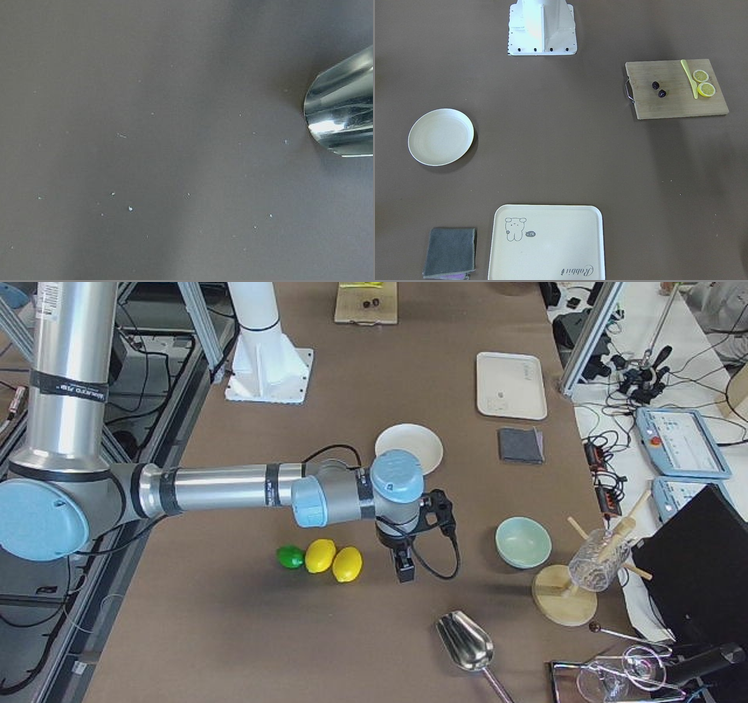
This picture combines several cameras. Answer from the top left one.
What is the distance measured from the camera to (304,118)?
338 millimetres

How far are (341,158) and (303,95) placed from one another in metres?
0.062

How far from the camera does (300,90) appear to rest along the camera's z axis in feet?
1.110

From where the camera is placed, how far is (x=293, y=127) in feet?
1.108

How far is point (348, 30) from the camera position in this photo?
33.8 centimetres

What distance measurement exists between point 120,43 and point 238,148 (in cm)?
13.7

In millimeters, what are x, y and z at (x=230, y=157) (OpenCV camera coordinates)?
(38, 15, 339)

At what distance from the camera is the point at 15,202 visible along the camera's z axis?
34.3 cm

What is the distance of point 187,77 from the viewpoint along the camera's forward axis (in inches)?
13.43

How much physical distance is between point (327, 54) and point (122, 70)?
17.6 cm

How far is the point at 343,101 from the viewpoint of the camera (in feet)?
1.069

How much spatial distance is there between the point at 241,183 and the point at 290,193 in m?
0.042

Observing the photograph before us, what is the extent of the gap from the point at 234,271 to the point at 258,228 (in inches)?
1.66

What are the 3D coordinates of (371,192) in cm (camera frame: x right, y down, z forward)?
(15.3, 4.3, 33.5)

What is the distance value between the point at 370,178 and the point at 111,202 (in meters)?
0.219

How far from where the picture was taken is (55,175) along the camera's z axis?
342mm

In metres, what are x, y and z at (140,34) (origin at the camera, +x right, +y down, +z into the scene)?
(-0.041, -0.093, 0.343)

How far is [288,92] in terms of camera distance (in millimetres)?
339
